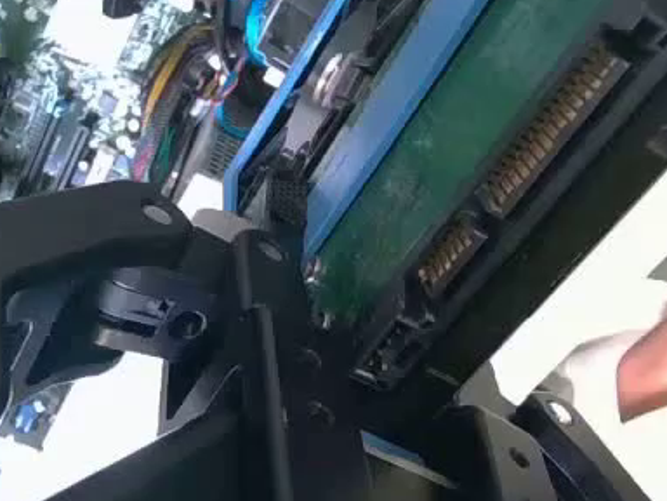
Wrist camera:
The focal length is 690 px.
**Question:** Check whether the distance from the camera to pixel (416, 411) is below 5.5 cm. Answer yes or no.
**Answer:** no

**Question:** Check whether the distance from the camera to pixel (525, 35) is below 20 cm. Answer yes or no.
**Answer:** yes

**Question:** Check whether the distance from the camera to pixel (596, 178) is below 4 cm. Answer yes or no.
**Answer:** no

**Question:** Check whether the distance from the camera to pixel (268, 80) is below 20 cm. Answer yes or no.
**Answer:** no

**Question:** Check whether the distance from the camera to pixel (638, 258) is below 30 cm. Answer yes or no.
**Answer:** no

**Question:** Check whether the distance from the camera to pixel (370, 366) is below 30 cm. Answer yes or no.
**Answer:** yes

